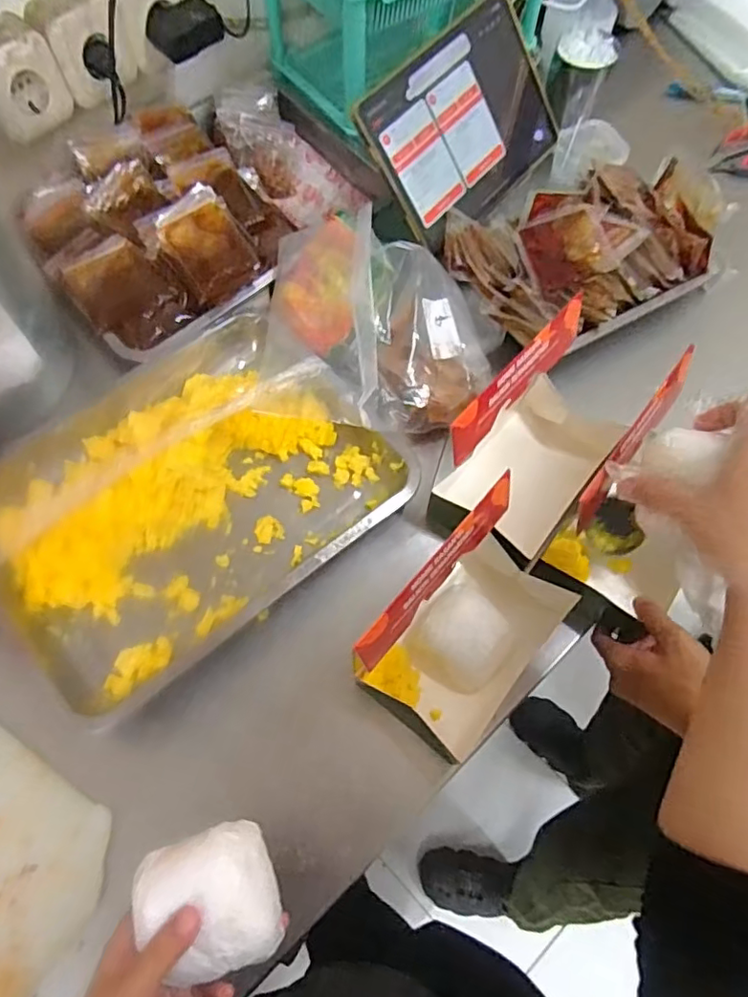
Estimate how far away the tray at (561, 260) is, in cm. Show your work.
Endpoints: (448, 271), (716, 189)
True size: about 30.1 cm
Apparent size = sqrt((716 - 448)^2 + (271 - 189)^2) = 280 px
Focal length: about 580 px
Distance from the camera = focal length * true size / apparent size = 580 * 30.1 / 280 = 62.4 cm
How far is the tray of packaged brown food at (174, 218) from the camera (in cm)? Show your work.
Endpoints: (72, 144), (219, 312)
True size: about 25.3 cm
Apparent size = sqrt((219 - 72)^2 + (312 - 144)^2) = 223 px
Distance from the camera = focal length * true size / apparent size = 580 * 25.3 / 223 = 65.8 cm
